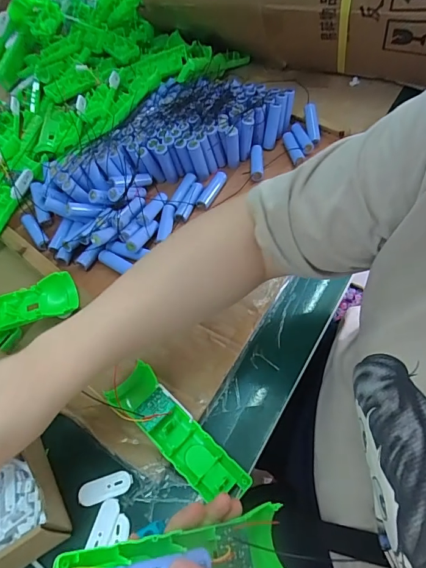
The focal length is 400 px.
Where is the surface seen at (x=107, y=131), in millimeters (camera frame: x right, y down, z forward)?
(-155, -223, 580)

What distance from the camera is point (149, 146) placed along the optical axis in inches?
21.91

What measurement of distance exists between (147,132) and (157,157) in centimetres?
4.5

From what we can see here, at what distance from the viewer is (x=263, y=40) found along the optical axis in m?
0.708

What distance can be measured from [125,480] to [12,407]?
0.473 feet

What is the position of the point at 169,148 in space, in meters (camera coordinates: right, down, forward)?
(-0.060, -0.188, 0.549)

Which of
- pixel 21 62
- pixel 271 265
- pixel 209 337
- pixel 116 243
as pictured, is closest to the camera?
pixel 271 265

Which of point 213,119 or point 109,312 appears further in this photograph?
point 213,119

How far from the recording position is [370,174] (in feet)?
0.874

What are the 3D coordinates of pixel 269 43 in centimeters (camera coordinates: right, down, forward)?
(10.2, -43.3, 71.5)

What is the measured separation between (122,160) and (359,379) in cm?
42.7

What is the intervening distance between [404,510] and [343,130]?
0.535 metres

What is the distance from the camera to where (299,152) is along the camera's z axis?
0.591 metres

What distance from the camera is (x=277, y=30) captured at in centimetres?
67.5

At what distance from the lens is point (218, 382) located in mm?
430

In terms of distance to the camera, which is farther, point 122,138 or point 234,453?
point 122,138

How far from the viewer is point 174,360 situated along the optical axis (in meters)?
0.436

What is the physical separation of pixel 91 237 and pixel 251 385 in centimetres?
27.1

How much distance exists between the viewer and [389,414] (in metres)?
0.265

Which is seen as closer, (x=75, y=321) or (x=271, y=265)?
(x=75, y=321)

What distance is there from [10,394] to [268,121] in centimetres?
49.7

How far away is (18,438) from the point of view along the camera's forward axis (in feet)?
0.964

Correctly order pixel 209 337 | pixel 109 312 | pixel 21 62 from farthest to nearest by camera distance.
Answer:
pixel 21 62 > pixel 209 337 > pixel 109 312
